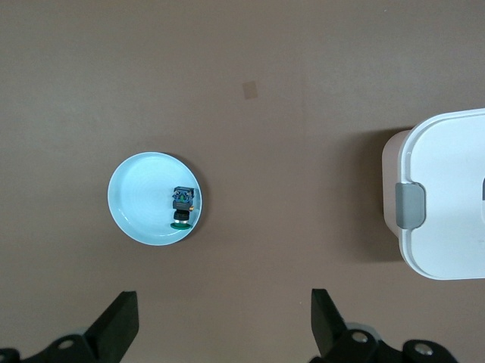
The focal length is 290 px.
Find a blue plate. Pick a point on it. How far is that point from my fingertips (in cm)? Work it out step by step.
Where the fingertips would meet: at (226, 295), depth ~ 16.4 cm
Blue plate: at (144, 181), depth ~ 57.4 cm
Ahead = object depth - fingertip depth = 57.4 - 16.4 = 41.0 cm
Right of the fingertips ~ -18.6 cm
Down from the fingertips ~ -6.8 cm
Total distance = sqrt(ahead**2 + right**2 + down**2) = sqrt(41.0**2 + (-18.6)**2 + (-6.8)**2) = 45.5 cm
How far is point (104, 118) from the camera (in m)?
0.561
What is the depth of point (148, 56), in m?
0.537
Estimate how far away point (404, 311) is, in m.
0.584
